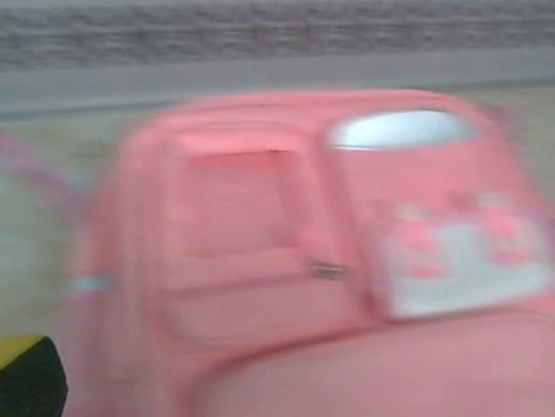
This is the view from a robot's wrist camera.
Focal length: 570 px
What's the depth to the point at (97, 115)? 61 cm
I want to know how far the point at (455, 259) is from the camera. 35 cm
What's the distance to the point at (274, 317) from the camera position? 32 cm
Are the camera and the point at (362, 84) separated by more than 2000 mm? nope
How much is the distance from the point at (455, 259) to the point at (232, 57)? 39 cm
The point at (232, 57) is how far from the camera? 63 cm
